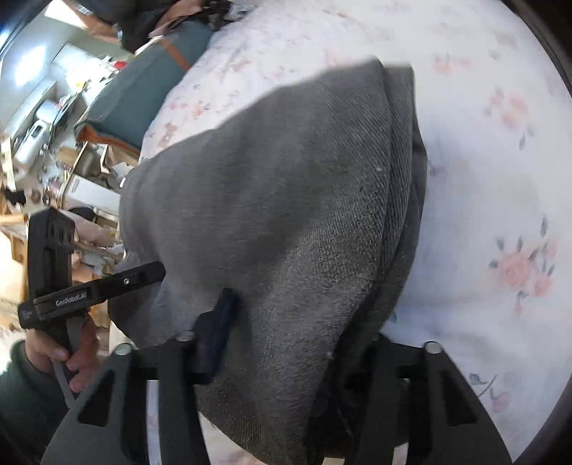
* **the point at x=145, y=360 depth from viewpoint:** 6.0 centimeters
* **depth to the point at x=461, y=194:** 8.3 centimeters
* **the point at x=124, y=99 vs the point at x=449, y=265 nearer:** the point at x=449, y=265
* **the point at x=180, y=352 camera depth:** 6.5 centimeters
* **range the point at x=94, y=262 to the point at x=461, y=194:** 169.9 centimeters
